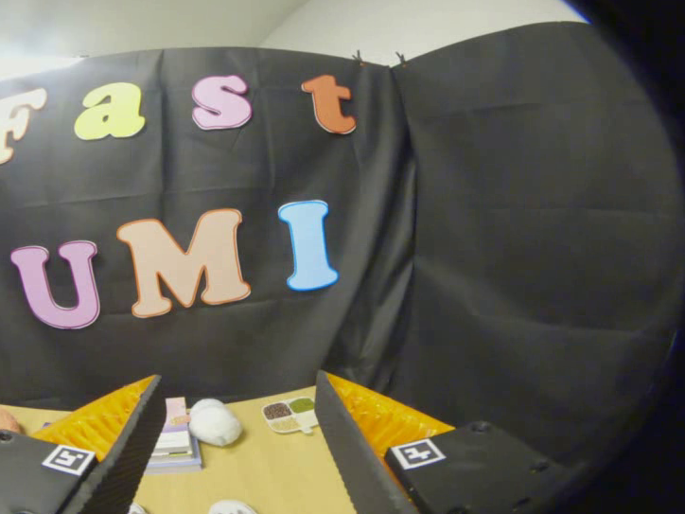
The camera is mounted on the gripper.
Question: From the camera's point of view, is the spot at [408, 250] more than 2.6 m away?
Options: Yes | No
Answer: No

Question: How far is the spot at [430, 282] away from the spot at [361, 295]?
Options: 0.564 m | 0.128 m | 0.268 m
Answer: 0.268 m

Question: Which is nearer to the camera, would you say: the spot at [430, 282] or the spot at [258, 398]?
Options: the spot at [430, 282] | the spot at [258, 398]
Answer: the spot at [258, 398]

